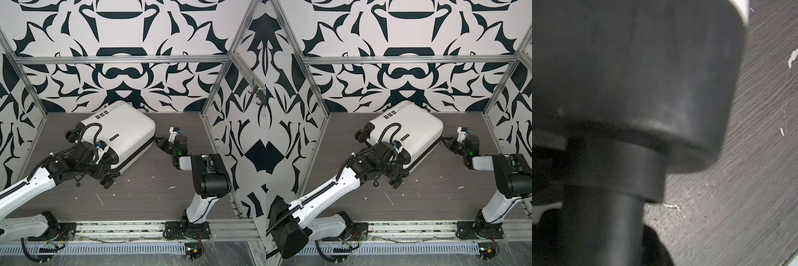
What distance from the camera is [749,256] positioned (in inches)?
13.44

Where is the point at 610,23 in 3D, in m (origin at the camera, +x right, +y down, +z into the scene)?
(-0.009, -0.017, 0.046)

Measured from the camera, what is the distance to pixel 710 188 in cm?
33.0

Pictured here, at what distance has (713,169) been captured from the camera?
1.099 feet

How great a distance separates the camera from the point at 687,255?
0.31 m

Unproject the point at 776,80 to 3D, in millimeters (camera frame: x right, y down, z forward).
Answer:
(120, -58, 389)

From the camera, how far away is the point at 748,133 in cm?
36.1

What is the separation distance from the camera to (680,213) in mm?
311

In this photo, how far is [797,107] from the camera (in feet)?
1.30

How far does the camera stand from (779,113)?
383mm

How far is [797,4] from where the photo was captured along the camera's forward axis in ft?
1.38
